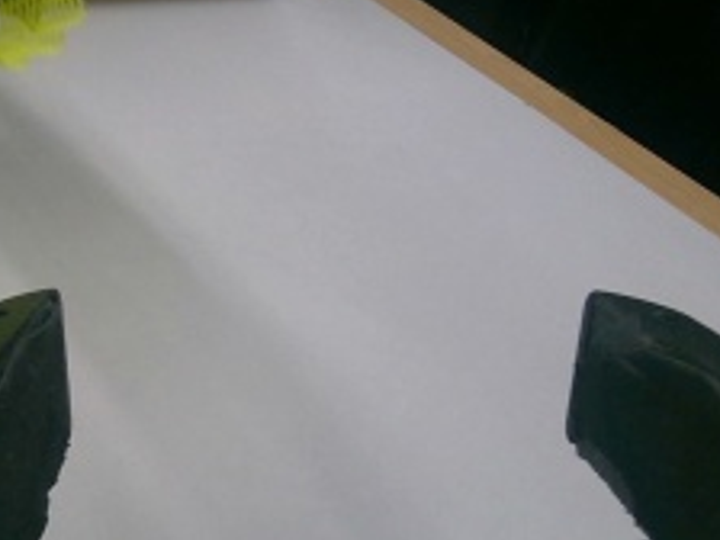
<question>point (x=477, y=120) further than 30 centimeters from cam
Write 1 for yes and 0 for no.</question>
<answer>1</answer>
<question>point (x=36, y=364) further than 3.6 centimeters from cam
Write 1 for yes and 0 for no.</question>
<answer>1</answer>
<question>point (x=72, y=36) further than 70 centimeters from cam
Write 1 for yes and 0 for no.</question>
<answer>0</answer>
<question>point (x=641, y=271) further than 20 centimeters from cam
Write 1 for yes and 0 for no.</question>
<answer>1</answer>
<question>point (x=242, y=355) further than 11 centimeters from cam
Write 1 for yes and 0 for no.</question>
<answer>1</answer>
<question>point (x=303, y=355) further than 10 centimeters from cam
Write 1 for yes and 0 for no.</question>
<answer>1</answer>
